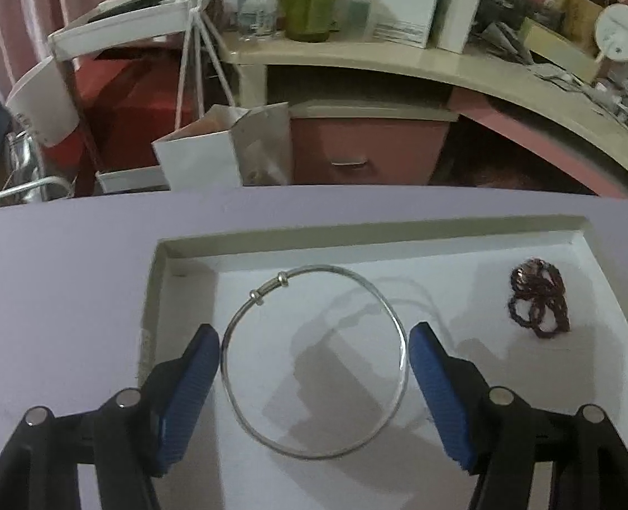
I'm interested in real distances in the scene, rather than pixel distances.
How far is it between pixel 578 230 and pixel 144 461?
29.2 cm

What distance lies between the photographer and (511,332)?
170mm

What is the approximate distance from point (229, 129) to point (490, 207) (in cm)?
34.2

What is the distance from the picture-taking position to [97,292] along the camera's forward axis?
0.17m

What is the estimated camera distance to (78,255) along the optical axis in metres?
0.18

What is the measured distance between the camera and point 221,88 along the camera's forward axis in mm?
439

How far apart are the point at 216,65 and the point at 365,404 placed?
1.314ft

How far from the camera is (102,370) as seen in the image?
142mm

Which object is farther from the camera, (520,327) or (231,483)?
(520,327)

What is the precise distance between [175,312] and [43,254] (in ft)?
0.40

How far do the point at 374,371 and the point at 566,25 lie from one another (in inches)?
42.40

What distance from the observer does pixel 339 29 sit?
1.548 ft

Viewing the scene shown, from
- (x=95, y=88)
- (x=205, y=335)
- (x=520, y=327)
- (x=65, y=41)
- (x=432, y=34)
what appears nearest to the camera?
(x=205, y=335)

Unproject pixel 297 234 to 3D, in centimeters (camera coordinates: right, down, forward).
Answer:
(-0.9, -1.1, 17.5)

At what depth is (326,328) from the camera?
167mm

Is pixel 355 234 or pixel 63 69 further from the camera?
pixel 63 69

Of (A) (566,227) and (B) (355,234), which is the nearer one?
(B) (355,234)

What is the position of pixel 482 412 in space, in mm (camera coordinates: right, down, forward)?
(41, 38, 69)

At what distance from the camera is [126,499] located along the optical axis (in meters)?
0.04

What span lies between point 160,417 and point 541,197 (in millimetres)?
314

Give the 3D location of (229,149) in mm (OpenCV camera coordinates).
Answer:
(-108, -134, 413)

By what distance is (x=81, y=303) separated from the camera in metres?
0.16

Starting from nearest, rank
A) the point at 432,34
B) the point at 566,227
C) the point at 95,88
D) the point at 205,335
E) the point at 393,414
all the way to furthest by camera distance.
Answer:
the point at 205,335, the point at 393,414, the point at 566,227, the point at 95,88, the point at 432,34
